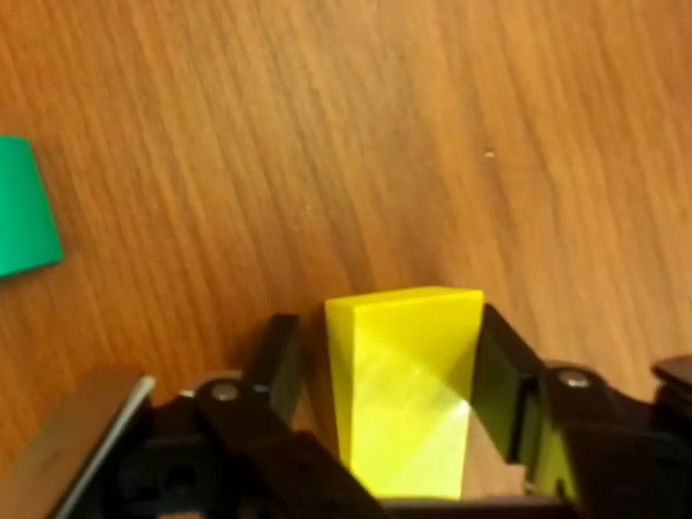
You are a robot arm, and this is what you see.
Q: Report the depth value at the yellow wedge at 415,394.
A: 162 millimetres
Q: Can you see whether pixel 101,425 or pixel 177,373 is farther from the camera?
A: pixel 177,373
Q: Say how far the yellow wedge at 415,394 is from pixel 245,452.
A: 70 millimetres
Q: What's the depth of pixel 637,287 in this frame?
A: 196 millimetres
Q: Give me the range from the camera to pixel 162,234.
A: 161 millimetres
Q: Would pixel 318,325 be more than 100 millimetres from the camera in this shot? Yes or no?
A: yes
